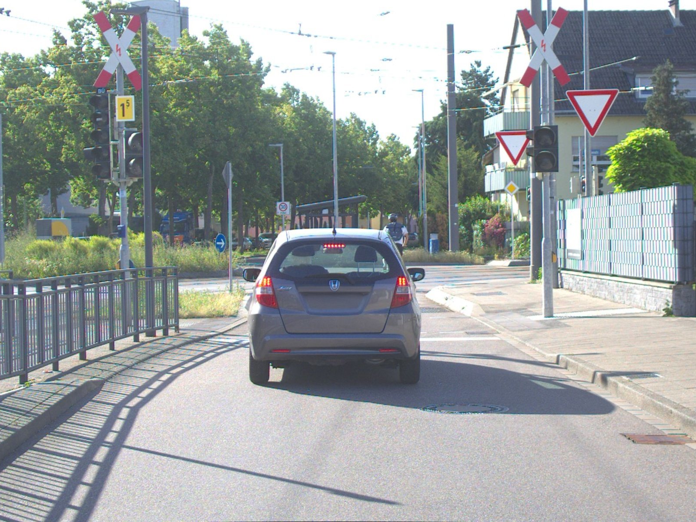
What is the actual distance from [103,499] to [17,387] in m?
5.53

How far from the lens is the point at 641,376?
47.3 ft

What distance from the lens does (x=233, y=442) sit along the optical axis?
10.7 metres

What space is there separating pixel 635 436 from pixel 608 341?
809 centimetres

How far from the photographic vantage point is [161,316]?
66.4 ft

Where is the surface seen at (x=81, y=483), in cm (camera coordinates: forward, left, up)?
(896, 161, -133)

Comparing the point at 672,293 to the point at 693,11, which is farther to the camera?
the point at 693,11

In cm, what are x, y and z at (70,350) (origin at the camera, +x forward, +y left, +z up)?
(1543, 288, -92)

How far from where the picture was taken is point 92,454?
399 inches

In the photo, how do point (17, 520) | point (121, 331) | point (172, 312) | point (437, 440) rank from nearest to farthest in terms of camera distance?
1. point (17, 520)
2. point (437, 440)
3. point (121, 331)
4. point (172, 312)

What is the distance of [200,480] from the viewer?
9140 millimetres

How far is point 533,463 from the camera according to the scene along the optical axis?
9.92 meters

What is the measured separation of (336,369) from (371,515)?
588 centimetres

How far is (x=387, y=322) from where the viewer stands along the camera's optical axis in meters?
13.7

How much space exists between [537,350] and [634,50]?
175ft

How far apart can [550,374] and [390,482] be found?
22.6ft

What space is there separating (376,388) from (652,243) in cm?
1071

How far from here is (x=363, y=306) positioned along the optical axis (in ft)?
45.1

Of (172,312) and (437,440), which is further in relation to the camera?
(172,312)

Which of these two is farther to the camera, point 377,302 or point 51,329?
point 51,329

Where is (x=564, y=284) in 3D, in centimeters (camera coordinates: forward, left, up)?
(3131, -453, -49)

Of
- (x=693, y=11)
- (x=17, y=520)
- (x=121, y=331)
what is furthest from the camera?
(x=693, y=11)

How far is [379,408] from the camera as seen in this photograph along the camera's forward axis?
512 inches
